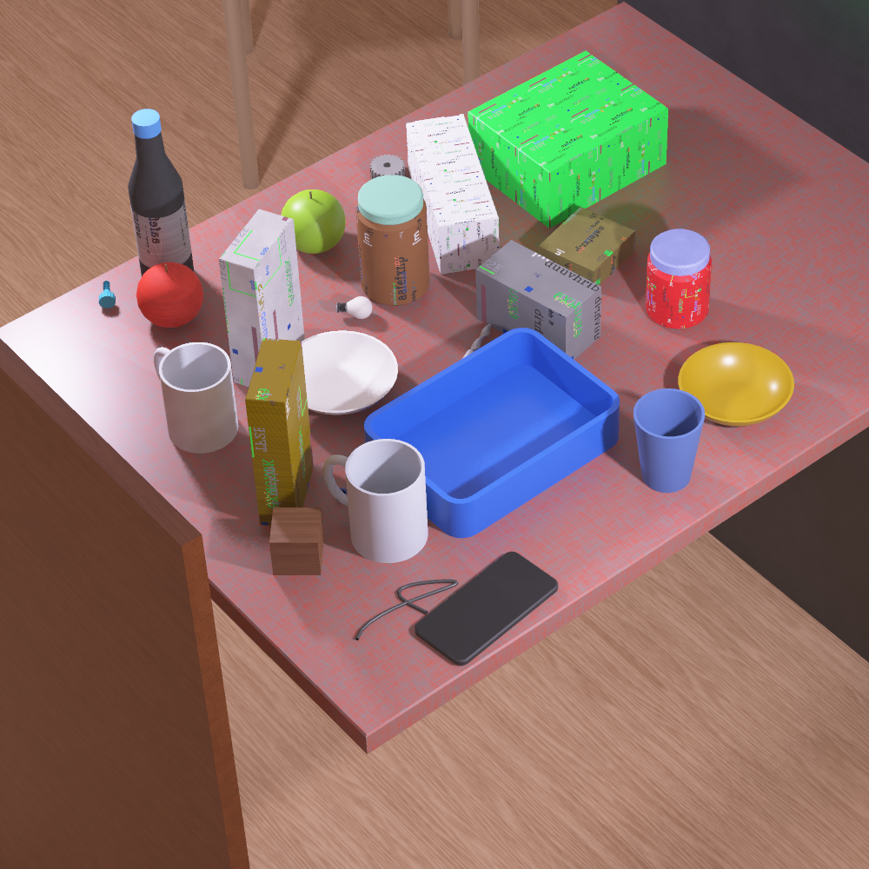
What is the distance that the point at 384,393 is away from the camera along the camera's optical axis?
2704 millimetres

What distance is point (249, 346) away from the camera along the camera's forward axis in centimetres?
270.8

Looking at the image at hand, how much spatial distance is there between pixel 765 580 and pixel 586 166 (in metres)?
0.94

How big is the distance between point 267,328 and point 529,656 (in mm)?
999

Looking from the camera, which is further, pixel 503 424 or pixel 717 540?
pixel 717 540

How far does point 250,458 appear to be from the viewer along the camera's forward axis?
105.52 inches

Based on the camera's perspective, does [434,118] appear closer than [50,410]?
No

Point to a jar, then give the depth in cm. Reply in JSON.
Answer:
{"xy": [679, 279], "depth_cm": 274.3}

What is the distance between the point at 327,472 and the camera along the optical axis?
257.8 cm

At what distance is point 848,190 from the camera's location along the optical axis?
295.7 cm

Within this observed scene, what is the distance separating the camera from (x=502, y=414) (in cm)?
270.9

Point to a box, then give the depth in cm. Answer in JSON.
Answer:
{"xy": [453, 193], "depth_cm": 286.4}

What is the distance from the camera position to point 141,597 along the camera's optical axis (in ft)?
7.22

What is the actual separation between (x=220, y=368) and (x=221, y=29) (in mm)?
2040

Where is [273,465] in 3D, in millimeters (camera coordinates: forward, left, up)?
(2544, 162, -31)

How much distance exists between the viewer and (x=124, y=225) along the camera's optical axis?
13.884 ft

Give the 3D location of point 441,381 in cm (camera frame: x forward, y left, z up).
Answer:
(268.8, -0.7, 5.6)

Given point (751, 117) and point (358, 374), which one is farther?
point (751, 117)

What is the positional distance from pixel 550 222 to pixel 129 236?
144.4 centimetres
